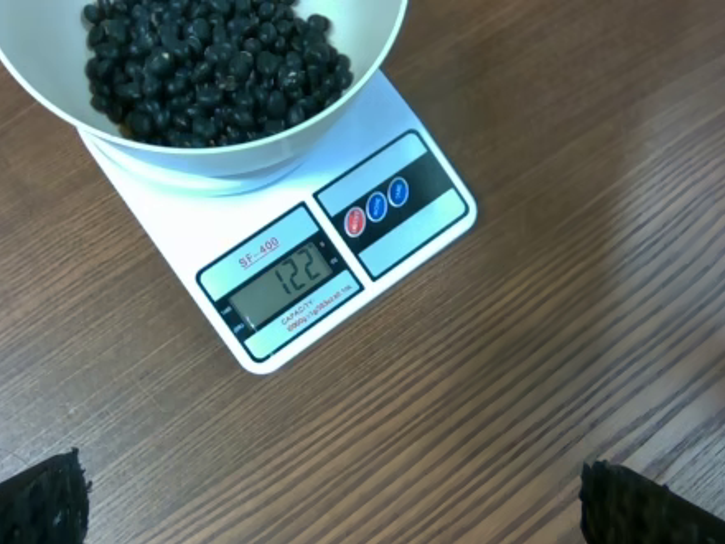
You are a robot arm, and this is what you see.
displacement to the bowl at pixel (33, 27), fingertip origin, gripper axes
12.9cm left; 7.7cm up; 17.4cm forward.
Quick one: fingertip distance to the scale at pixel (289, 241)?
Approx. 19.0cm.
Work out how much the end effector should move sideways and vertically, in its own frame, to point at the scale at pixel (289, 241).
3.0cm left; 2.2cm down.
